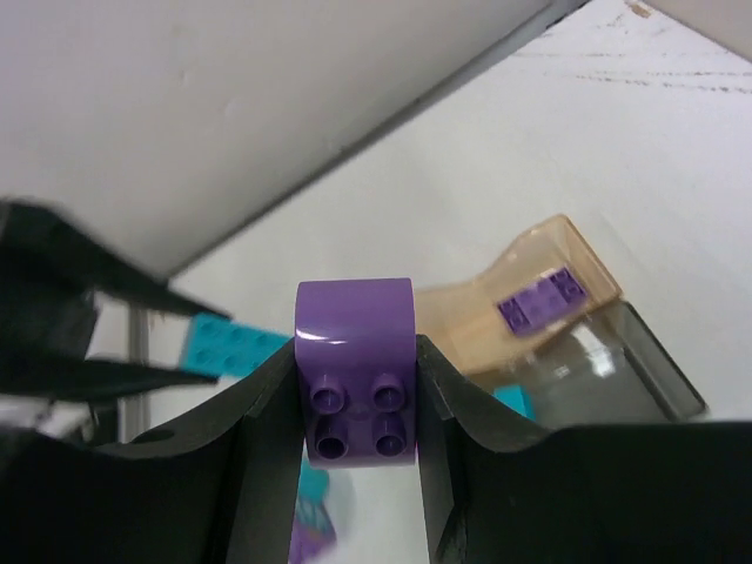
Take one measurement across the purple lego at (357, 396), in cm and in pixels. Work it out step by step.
Physical size ≈ 5.3 cm
Edges: (351, 280), (361, 465)
Size in pixels = √((361 − 351)² + (465 − 280)²) = 185 px
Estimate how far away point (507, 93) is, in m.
0.51
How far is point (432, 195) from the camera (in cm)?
48.9
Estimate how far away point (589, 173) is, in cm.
41.7
